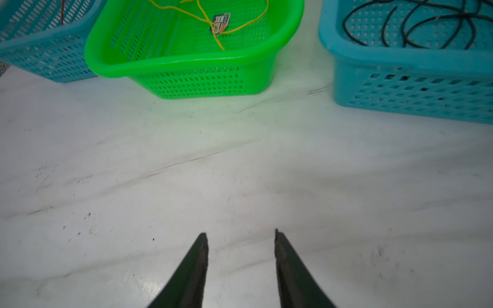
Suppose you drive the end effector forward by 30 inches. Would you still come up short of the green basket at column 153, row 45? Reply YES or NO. NO
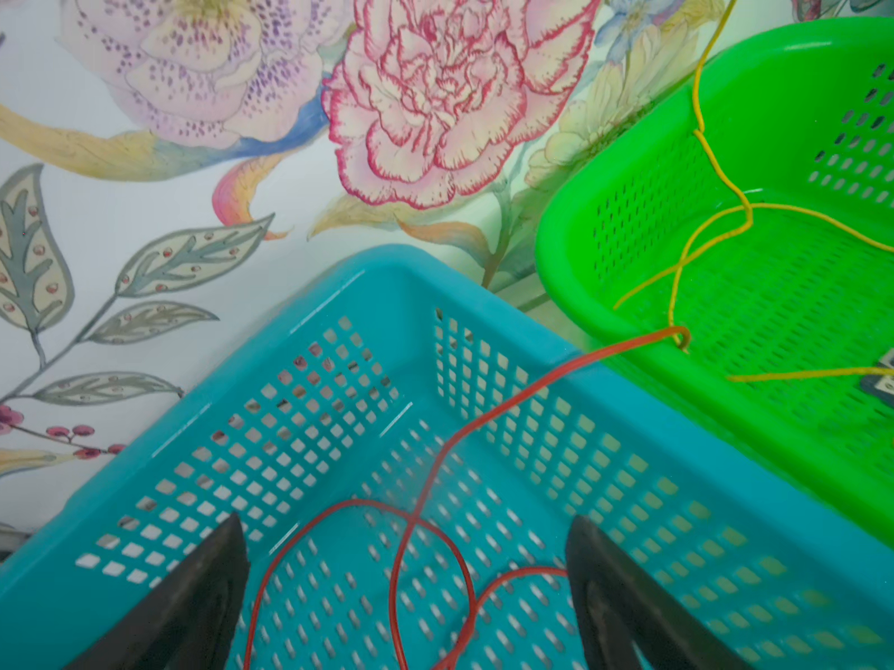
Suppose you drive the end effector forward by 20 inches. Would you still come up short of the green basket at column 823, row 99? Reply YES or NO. NO
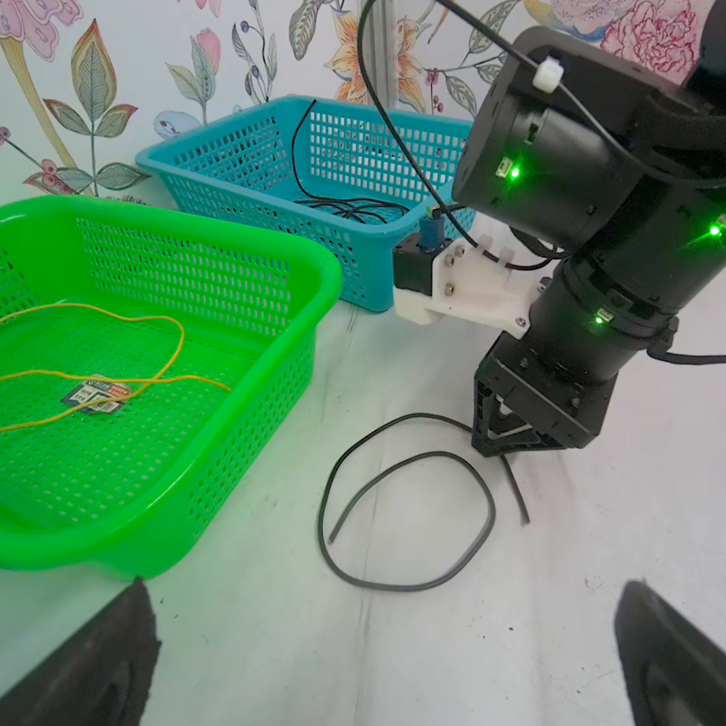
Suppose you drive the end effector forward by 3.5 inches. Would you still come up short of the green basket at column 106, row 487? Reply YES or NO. YES
